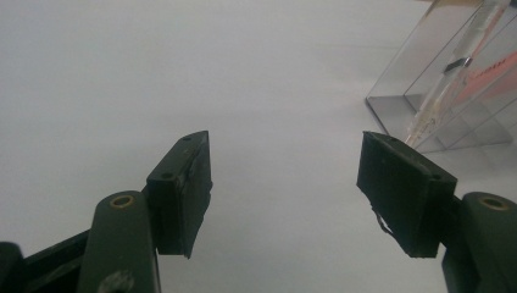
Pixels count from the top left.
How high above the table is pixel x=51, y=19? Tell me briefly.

Relative to the table, the height of pixel x=51, y=19 is 0.0 centimeters.

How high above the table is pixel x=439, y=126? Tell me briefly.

Relative to the table, the height of pixel x=439, y=126 is 3.3 centimeters.

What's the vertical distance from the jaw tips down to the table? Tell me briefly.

The fingertips are 4.1 centimeters off the table.

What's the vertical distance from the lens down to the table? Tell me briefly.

The camera is 13.3 centimeters above the table.

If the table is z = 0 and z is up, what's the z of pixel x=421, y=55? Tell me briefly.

Measured up from the table, pixel x=421, y=55 is at 5.4 centimeters.

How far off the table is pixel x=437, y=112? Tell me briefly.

Relative to the table, the height of pixel x=437, y=112 is 3.5 centimeters.

